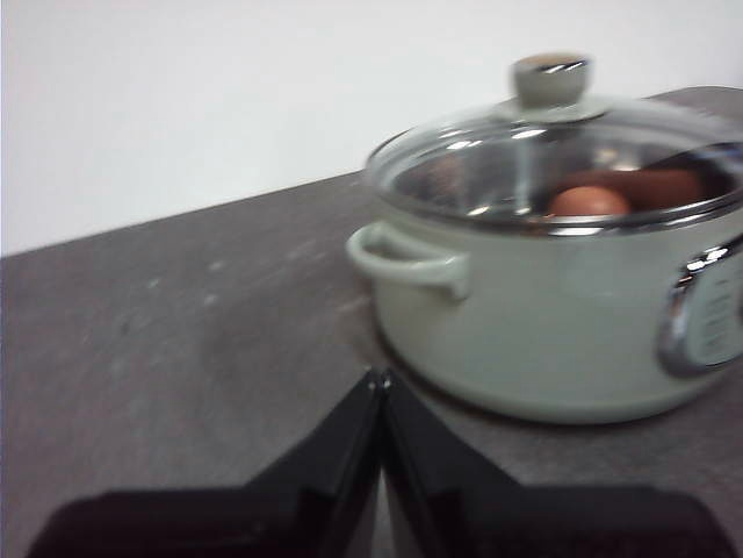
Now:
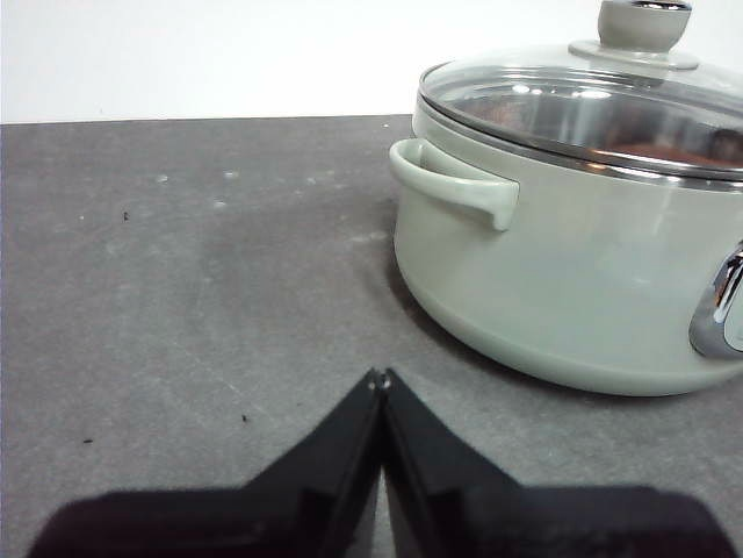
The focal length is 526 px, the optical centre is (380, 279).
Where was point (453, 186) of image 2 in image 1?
[408, 272]
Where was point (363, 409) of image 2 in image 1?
on the gripper
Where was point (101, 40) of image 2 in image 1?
[75, 162]
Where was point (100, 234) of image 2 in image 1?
[103, 353]
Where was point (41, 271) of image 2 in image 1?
[53, 403]
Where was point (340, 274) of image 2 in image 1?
[334, 348]
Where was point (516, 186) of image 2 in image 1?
[466, 257]
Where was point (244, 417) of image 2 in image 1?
hidden
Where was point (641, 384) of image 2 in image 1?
[626, 410]
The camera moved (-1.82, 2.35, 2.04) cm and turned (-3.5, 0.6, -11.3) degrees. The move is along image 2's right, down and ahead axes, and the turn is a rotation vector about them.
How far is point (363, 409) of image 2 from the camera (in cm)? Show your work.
Same point in image 1: it moves with the camera, so can't triangulate
Estimated depth: about 10.6 cm
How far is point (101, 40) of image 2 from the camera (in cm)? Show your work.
Same point in image 1: (75, 162)
Lens distortion: small
Corrected for the turn = (75, 162) rotated by (3.5, -0.6, 11.3) degrees = (95, 67)
Parallax in y = 67 - 40 = 27 px
Pixels from centre = 67 - 279 = -212 px
Depth = (focal length * move down - pixels from centre * move ahead) / parallax = (526 * 2.35 - (-212) * 2.04) / 27 = (1236.1 - (-432.48)) / 27 = 1668.58 / 27 = 61.8 cm
